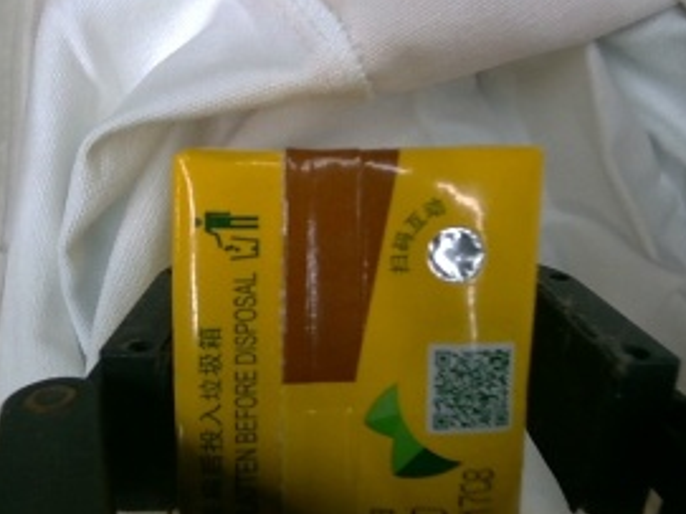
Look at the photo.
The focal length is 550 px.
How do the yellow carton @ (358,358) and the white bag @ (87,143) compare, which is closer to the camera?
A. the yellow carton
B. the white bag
A
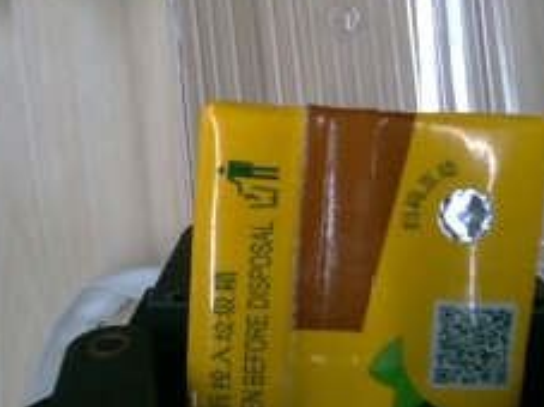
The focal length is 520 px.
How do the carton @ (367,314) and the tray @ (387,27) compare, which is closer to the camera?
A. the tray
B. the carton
B
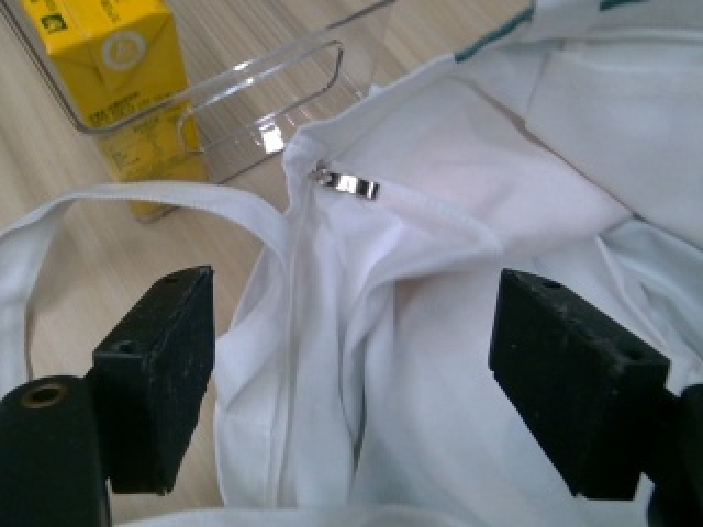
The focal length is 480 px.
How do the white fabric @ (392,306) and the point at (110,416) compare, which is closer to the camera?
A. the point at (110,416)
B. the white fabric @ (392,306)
A
